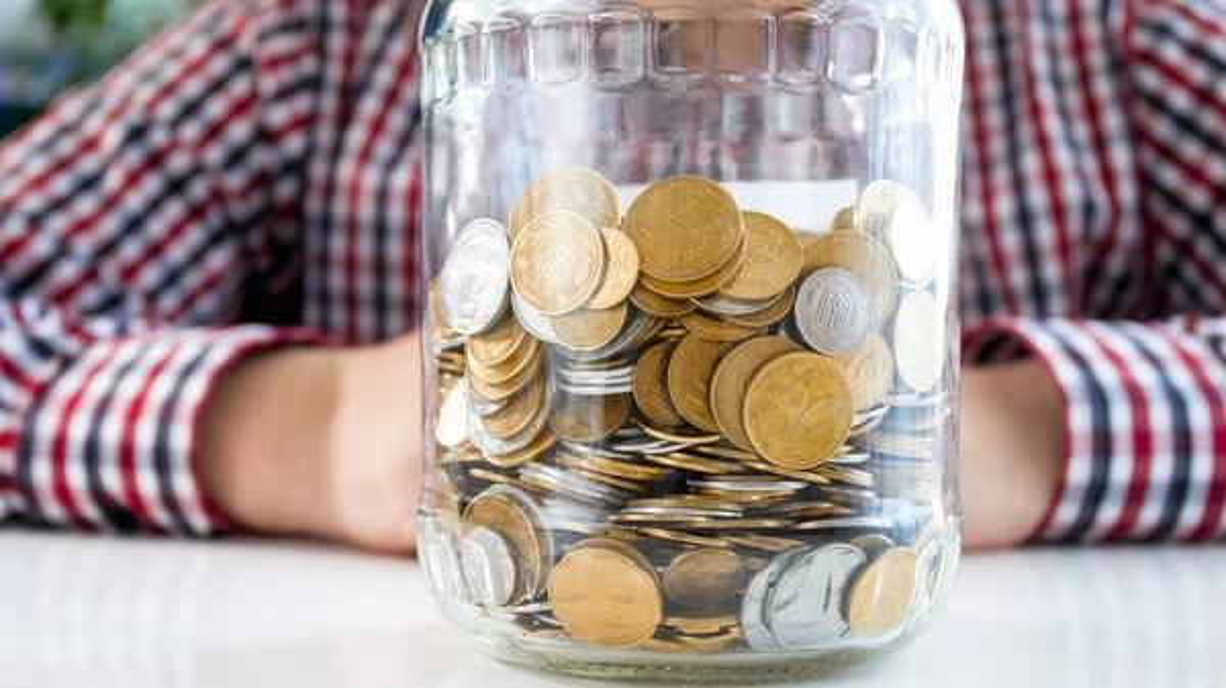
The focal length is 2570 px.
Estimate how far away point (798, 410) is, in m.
0.476
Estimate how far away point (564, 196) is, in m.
0.487
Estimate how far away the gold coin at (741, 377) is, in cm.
47.1
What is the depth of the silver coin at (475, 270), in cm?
50.1
